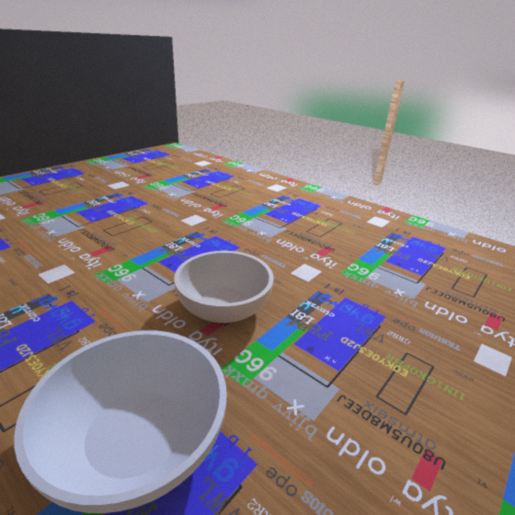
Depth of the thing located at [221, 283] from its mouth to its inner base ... 0.037 m
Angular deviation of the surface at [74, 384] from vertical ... 35°
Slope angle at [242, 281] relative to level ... 43°
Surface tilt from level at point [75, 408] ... 37°
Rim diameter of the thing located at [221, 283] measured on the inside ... 0.097 m
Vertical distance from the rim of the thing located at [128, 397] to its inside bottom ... 0.038 m
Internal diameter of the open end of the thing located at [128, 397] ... 0.127 m
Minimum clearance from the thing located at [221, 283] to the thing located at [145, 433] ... 0.047 m
